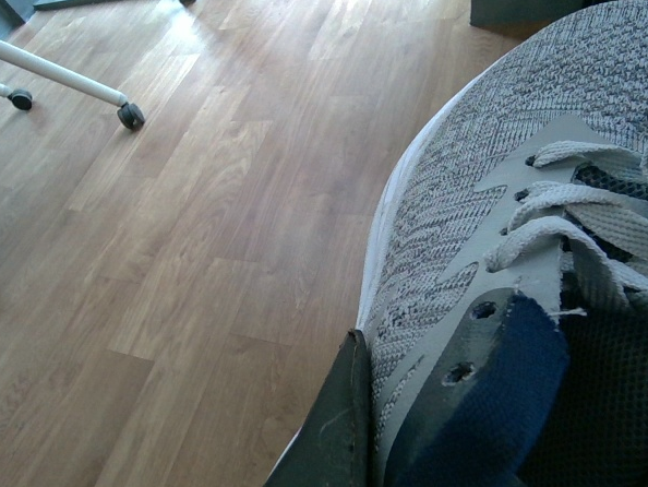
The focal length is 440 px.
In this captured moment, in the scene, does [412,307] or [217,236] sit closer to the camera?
[412,307]

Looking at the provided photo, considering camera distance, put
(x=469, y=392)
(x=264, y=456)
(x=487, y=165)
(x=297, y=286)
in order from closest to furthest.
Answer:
(x=469, y=392), (x=487, y=165), (x=264, y=456), (x=297, y=286)

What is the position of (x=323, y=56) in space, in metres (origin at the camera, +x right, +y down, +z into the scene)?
(-0.001, -0.431, 1.009)

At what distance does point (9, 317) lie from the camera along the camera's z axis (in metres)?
0.857

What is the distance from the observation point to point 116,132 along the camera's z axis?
3.643 ft

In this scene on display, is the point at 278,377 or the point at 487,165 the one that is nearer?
the point at 487,165

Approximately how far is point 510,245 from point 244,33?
4.134ft

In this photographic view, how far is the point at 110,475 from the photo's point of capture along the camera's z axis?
612 millimetres

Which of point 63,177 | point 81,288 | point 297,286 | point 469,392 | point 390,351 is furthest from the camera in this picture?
point 63,177

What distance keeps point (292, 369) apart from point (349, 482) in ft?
1.871

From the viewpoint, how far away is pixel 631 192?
8.9cm

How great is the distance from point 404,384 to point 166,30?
59.43 inches

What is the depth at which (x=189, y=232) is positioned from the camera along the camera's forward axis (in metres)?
0.828

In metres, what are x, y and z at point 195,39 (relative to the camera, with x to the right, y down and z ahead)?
(-0.363, -0.577, 1.243)

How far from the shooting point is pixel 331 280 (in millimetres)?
669

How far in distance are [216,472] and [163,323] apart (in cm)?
26.5

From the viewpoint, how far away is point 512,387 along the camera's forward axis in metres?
0.058

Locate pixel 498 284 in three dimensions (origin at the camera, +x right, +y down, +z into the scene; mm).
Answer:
(31, 7, 77)

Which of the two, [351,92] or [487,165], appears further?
[351,92]

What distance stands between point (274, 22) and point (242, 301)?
0.826 m

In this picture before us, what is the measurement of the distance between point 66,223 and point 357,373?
106.1 centimetres

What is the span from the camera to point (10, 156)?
121.3cm

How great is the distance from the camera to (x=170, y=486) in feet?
1.889
